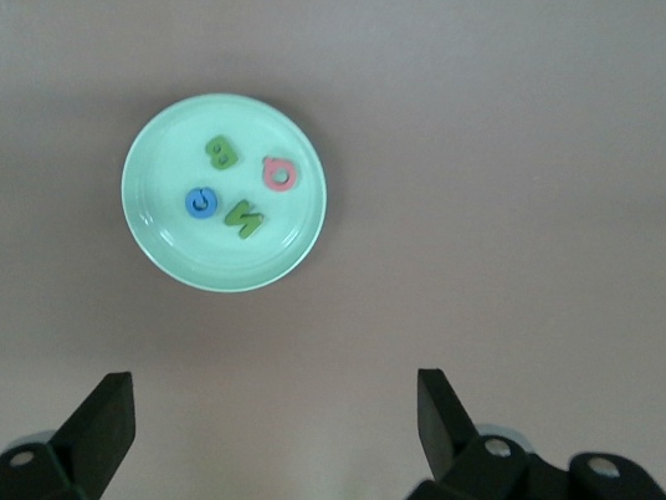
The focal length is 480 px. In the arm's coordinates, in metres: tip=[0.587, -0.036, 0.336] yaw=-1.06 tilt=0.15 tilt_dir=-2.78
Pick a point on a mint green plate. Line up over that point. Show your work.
Mint green plate: at (203, 251)
Where the gripper would land: (300, 178)
Error right in the picture ≈ -0.103 m
Error up in the picture ≈ -0.077 m
Picture right, in the arm's axes = (cos(yaw), sin(yaw)) = (cos(-1.06), sin(-1.06)) = (0.489, -0.872)
Picture up, in the arm's axes = (-sin(yaw), cos(yaw)) = (0.872, 0.489)
Move = error right × picture right + error up × picture up = -0.103 × (0.489, -0.872) + (-0.077) × (0.872, 0.489) = (-0.118, 0.052) m
Target = tip + move = (0.587, -0.036) + (-0.118, 0.052) = (0.469, 0.016) m
Distance to move = √((-0.118)² + 0.052²) = 0.129 m
Lined up before the move (within 0.02 m)? 0.129 ≥ 0.02, so no
